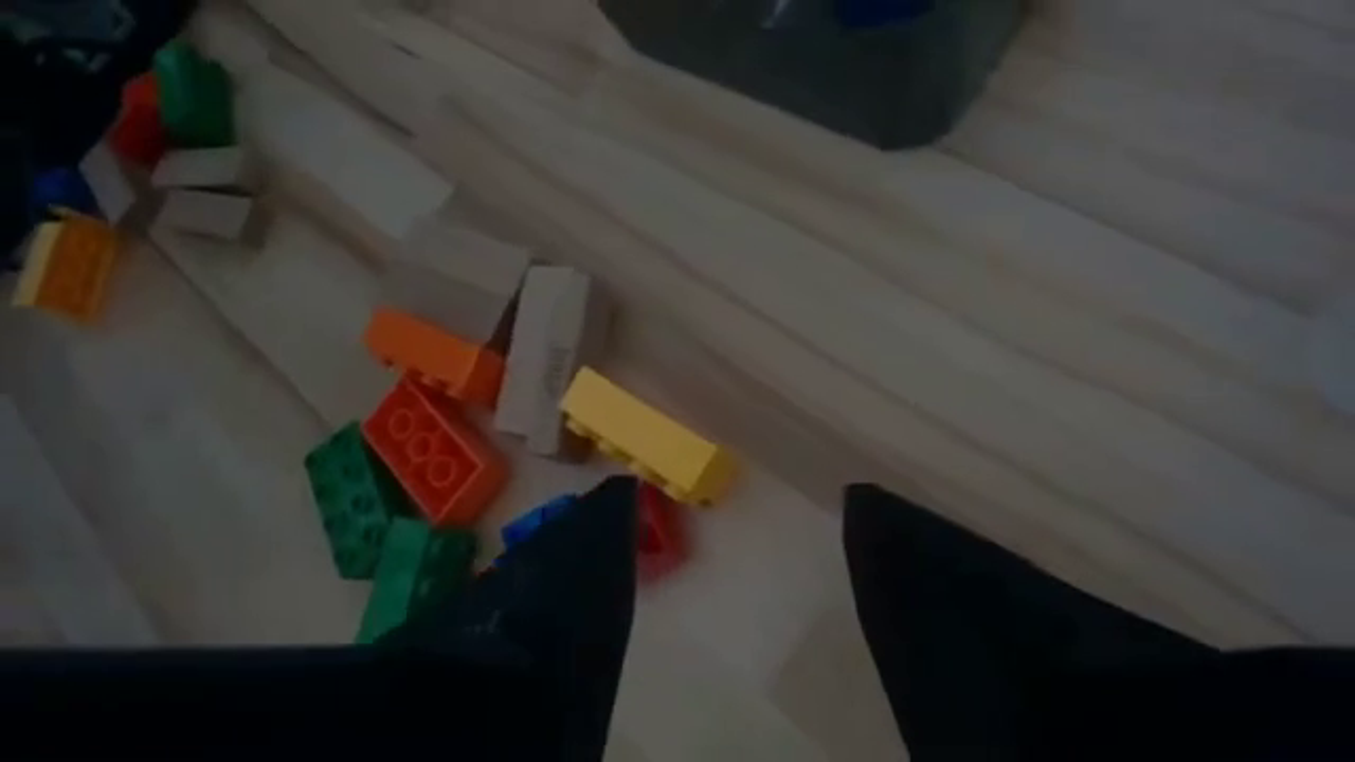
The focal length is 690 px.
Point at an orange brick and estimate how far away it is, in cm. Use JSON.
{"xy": [411, 346], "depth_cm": 30.0}
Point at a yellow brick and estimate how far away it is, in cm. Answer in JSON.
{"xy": [638, 434], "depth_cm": 25.2}
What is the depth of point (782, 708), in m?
0.242
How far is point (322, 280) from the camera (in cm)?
37.4
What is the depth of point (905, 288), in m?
0.266
